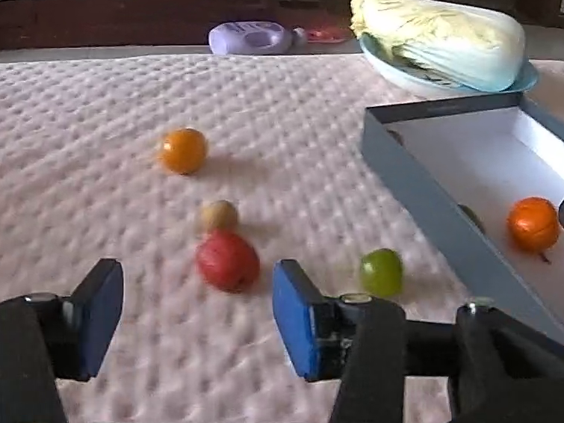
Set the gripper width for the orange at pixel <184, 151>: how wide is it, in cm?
4 centimetres
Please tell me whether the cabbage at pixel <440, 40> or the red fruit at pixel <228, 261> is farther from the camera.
The cabbage
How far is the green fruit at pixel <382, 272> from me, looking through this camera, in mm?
296 millimetres
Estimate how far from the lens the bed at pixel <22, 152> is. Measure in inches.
17 inches
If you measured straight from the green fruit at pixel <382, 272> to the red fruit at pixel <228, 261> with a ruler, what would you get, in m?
0.09 metres
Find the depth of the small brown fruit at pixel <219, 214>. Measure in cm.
35 centimetres
